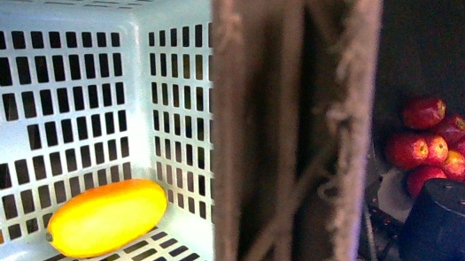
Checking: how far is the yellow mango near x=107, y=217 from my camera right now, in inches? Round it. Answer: 12 in
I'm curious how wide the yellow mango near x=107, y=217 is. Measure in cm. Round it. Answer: 6 cm
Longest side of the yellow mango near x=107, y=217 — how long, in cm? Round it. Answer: 11 cm
